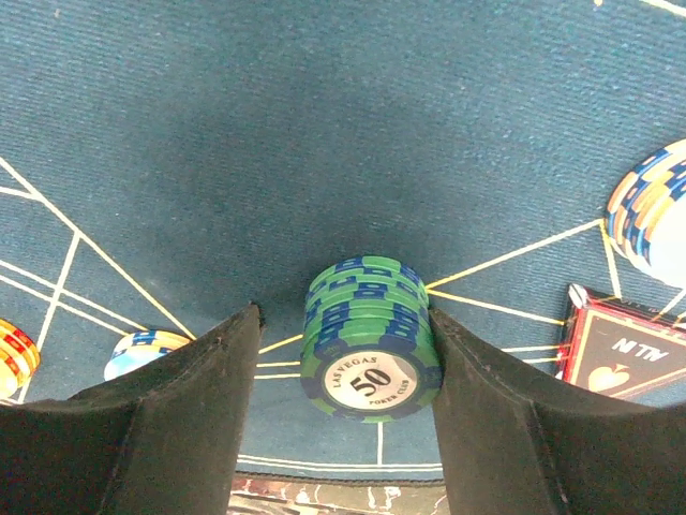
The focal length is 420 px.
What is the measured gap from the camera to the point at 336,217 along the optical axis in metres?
0.12

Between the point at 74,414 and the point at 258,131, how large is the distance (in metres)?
0.08

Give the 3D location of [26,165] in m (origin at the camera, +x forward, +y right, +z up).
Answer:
(0.117, -0.089, 0.027)

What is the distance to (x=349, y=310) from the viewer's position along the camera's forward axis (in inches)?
4.67

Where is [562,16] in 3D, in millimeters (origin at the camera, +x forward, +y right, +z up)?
(93, 49, 55)

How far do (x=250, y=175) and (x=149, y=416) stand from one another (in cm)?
7.1

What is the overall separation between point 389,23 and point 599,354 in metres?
0.13

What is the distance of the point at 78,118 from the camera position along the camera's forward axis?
0.11 metres

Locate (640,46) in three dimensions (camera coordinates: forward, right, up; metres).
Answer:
(0.096, 0.069, 0.050)

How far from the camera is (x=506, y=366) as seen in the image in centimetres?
9.2

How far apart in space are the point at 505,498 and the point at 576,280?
87 millimetres

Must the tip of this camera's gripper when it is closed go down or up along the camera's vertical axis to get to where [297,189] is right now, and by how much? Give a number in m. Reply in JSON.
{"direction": "up", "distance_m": 0.040}

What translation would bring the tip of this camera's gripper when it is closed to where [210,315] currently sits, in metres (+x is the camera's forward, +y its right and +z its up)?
(0.001, -0.046, 0.000)

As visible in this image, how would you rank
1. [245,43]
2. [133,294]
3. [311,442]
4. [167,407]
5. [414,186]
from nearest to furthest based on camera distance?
[167,407], [245,43], [414,186], [133,294], [311,442]

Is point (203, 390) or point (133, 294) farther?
point (133, 294)

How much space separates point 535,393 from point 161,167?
107 mm

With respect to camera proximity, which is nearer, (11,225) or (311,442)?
(11,225)

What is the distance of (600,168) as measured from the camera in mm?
114

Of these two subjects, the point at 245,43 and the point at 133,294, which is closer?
the point at 245,43

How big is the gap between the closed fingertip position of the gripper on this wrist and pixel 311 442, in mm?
85

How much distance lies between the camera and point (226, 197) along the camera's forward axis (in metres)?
0.12

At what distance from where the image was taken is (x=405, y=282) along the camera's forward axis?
129 millimetres

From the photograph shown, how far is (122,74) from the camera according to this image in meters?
0.10

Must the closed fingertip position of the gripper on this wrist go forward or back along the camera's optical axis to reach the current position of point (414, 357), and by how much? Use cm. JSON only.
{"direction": "back", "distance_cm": 3.3}

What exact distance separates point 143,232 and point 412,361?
0.09 metres

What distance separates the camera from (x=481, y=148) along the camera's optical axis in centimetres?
11.2

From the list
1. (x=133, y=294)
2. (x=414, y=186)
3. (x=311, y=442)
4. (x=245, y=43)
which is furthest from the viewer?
(x=311, y=442)
